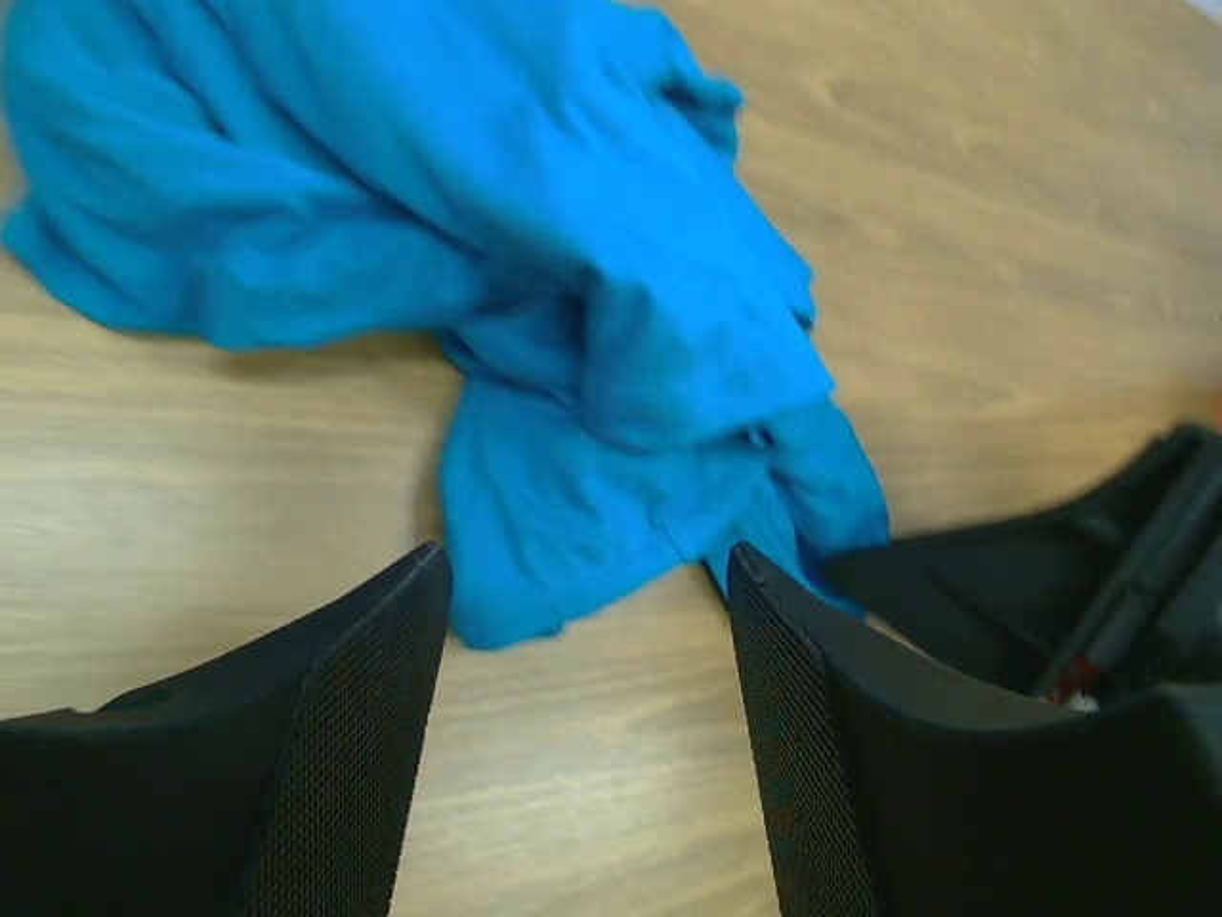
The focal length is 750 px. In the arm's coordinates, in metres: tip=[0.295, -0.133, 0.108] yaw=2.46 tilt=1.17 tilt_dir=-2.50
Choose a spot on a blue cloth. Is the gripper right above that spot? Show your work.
Blue cloth: at (499, 176)
Where the gripper would land: (465, 584)
Error right in the image ≈ -0.015 m, ignoring height (the point only appears right of the landing spot because of the viewpoint)
Error up in the image ≈ 0.092 m
Image right, in the arm's axes = (cos(yaw), sin(yaw)) = (cos(2.46), sin(2.46)) = (-0.777, 0.630)
Image up, in the arm's axes = (-sin(yaw), cos(yaw)) = (-0.630, -0.777)
Move = error right × image right + error up × image up = -0.015 × (-0.777, 0.630) + 0.092 × (-0.630, -0.777) = (-0.046, -0.081) m
New position = tip + move = (0.295, -0.133) + (-0.046, -0.081) = (0.249, -0.214) m
Length of the move = √((-0.046)² + (-0.081)²) = 0.093 m
Lined up (within 0.02 m)? 0.093 ≥ 0.02, so no
